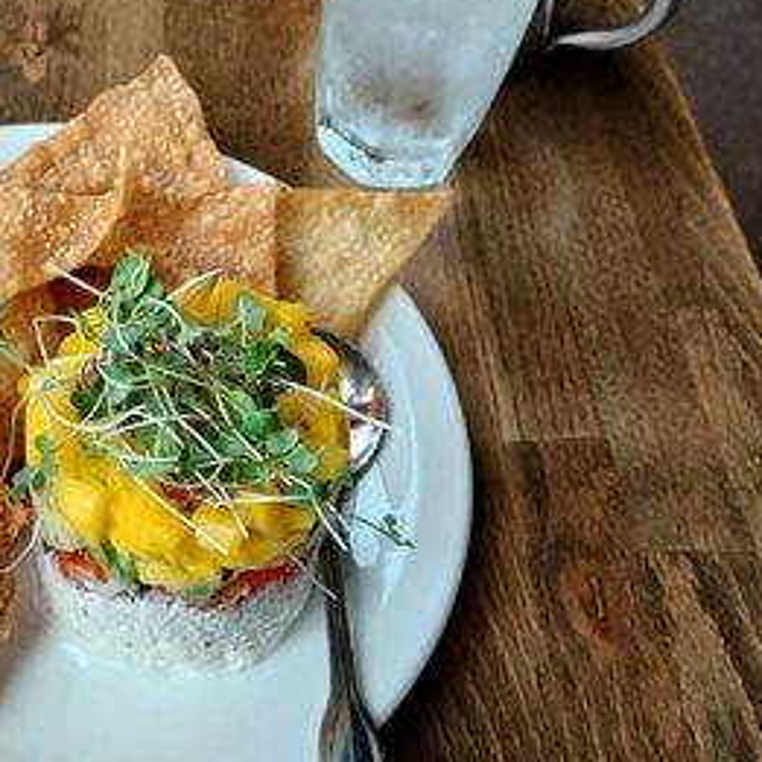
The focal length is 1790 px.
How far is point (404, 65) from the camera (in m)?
0.67
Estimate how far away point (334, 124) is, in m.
0.70
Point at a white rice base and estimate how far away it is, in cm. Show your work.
Position in the image: (170, 623)
Edges: (48, 614), (287, 629)
Span in the image = sqrt((287 - 48)^2 + (629 - 614)^2) = 239 px
Real span ≈ 7.1 cm
Depth = focal length * real span / span in the image = 1790 * 7.1 / 239 = 53.2 cm
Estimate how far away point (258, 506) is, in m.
0.50
